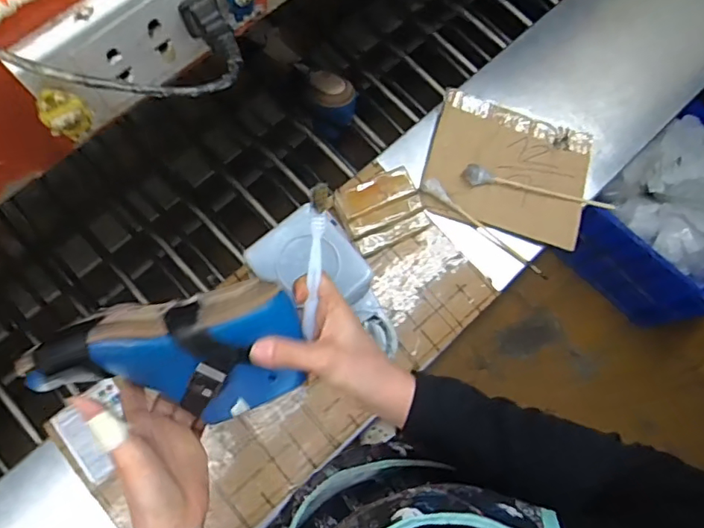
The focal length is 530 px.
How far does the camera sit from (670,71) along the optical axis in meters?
0.760

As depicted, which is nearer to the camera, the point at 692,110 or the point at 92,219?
the point at 92,219

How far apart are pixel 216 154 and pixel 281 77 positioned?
0.364 metres

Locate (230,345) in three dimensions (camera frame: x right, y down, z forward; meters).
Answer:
(-0.090, 0.059, 0.388)

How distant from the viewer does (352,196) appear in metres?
0.641

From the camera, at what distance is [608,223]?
1266mm

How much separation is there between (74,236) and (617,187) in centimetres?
122.9

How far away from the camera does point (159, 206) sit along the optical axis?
1.026 meters

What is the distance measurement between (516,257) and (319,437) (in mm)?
332

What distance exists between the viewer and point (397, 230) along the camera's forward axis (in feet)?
2.160

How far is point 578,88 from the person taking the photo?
2.505 ft

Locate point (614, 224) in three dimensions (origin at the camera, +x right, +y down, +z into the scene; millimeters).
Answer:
(620, -95, 1252)

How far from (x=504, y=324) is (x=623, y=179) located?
49.4 cm

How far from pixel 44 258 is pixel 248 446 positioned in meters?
0.654

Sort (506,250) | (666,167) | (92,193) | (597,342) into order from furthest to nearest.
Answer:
(597,342)
(666,167)
(92,193)
(506,250)

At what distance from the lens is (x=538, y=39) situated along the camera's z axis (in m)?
0.775

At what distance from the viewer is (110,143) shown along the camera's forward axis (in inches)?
38.23

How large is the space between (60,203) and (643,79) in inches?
39.90

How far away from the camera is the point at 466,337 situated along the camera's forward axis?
5.009 feet

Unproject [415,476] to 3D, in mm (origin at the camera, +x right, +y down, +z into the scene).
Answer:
(56, 191, 486)

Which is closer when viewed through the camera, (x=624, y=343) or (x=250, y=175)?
(x=250, y=175)

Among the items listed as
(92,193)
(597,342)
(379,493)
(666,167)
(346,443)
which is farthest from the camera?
(597,342)

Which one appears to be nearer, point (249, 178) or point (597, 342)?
point (249, 178)
